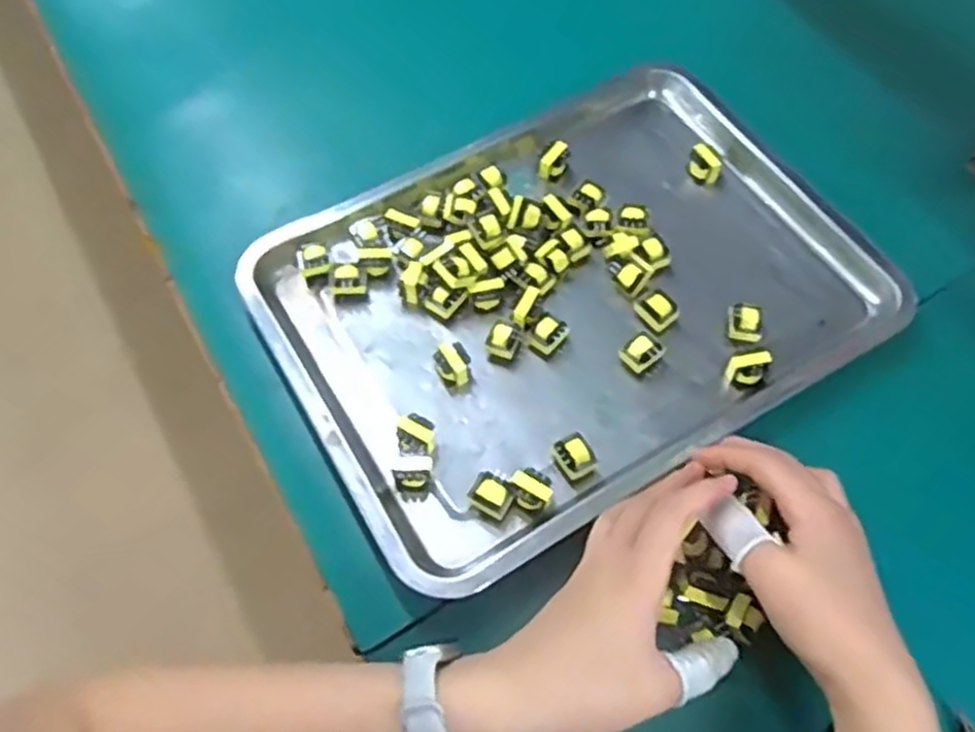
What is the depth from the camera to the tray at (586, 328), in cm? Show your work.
Opposite edges: (326, 456), (795, 174)
True span parallel to the image plane: about 38.6 cm
Span in the image = sqrt((795 - 326)^2 + (456 - 174)^2) = 547 px
Focal length: about 770 px
Distance from the camera = focal length * true span / span in the image = 770 * 38.6 / 547 = 54.3 cm
